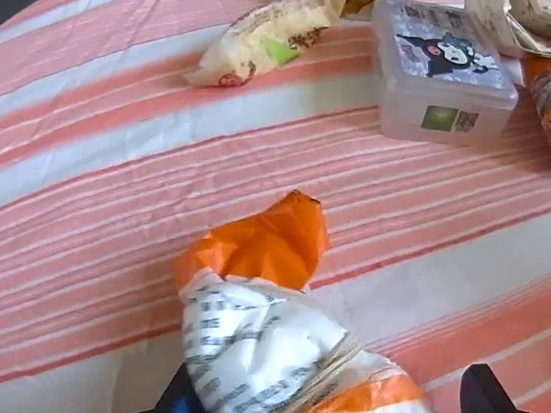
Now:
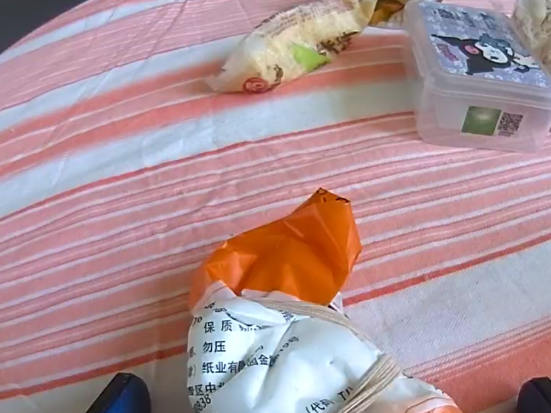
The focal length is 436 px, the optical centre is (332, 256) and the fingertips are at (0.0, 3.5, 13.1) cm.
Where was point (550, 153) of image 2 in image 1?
[503, 148]
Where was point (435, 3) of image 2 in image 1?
out of view
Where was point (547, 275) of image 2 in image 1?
[493, 262]
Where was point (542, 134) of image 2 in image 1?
[496, 130]
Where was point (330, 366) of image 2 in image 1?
[307, 340]
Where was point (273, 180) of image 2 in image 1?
[247, 173]
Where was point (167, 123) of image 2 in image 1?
[148, 117]
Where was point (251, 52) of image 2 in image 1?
[226, 51]
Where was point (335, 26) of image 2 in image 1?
[306, 22]
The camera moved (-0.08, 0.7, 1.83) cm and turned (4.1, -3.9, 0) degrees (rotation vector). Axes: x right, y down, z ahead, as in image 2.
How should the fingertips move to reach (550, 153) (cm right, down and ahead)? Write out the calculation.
In image 1: (503, 148)
Lens distortion: large, but it mostly cancels out here
With the camera's turn undone = (503, 148) rotated by (-4.1, 3.9, 0) degrees = (535, 178)
Disparity in y = 178 - 153 = 25 px
Pixels from centre = 178 - 256 = -78 px
Depth = (focal length * move down - pixels from centre * move ahead) / disparity = (436 * 0.7 - (-78) * 1.83) / 25 = (305.2 - (-142.74)) / 25 = 447.94 / 25 = 17.9 cm
Right of the camera ~ 10.0 cm
Down from the camera ~ -4.7 cm
Offset = (right, down, depth) - fingertips = (10.0, -4.7, 17.9) - (0.0, 3.5, 13.1) = (10.0, -8.2, 4.8) cm
Would the fingertips close on that exact spot? no
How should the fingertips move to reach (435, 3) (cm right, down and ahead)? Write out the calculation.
In image 1: out of view, so can't triangulate
Depth by eye ~ 19.9 cm
Right of the camera ~ 5.4 cm
Down from the camera ~ -13.4 cm
Offset = (right, down, depth) - fingertips = (5.4, -13.4, 19.9) - (0.0, 3.5, 13.1) = (5.4, -16.9, 6.8) cm
Would the fingertips close on that exact spot? no
